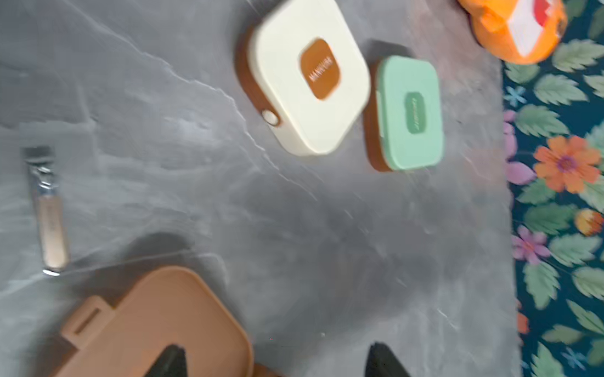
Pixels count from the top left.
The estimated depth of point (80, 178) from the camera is 7.6 in.
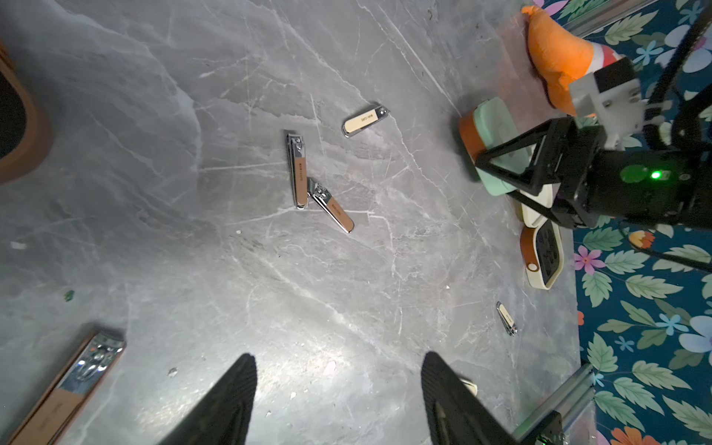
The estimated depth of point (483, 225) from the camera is 14.3 in.
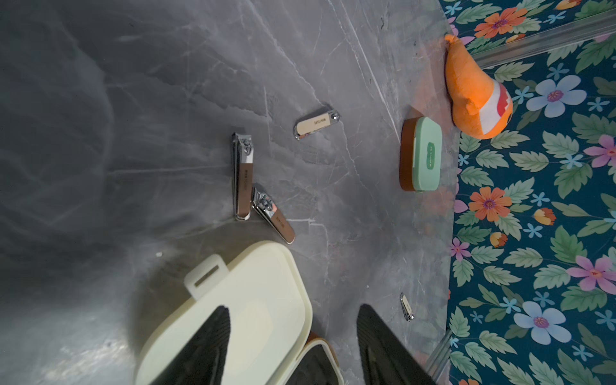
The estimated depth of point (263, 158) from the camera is 6.6 in.
